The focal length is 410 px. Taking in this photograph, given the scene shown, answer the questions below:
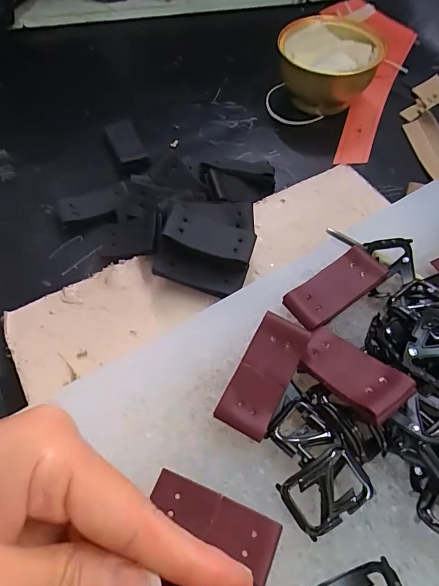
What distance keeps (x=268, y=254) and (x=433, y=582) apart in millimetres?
206

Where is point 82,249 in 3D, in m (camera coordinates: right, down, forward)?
(-0.112, -0.035, 0.332)

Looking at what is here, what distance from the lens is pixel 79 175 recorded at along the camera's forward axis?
0.373m

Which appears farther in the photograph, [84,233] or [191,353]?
[84,233]

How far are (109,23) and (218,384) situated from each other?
20.44 inches

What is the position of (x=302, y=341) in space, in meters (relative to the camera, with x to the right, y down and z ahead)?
(0.044, 0.026, 0.216)

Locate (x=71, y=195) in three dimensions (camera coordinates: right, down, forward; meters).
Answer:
(-0.128, -0.085, 0.350)

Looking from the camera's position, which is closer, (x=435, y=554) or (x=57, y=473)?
(x=57, y=473)

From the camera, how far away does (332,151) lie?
39.8 cm

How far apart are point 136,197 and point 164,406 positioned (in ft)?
0.568

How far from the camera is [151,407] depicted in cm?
22.0

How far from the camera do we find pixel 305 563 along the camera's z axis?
18.2 centimetres

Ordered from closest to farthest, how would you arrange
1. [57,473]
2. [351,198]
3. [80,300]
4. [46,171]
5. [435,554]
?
[57,473] → [435,554] → [80,300] → [351,198] → [46,171]

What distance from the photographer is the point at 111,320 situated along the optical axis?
27.2cm

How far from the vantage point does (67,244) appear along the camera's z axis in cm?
33.2

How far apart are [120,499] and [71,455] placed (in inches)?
0.76

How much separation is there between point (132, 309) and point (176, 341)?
0.164ft

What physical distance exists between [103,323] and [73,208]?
12.4 centimetres

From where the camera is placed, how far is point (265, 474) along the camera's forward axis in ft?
0.664

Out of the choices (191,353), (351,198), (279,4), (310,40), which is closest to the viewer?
(191,353)

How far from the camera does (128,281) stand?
287 mm

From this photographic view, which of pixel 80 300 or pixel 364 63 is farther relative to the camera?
pixel 364 63

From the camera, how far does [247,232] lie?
0.912 feet
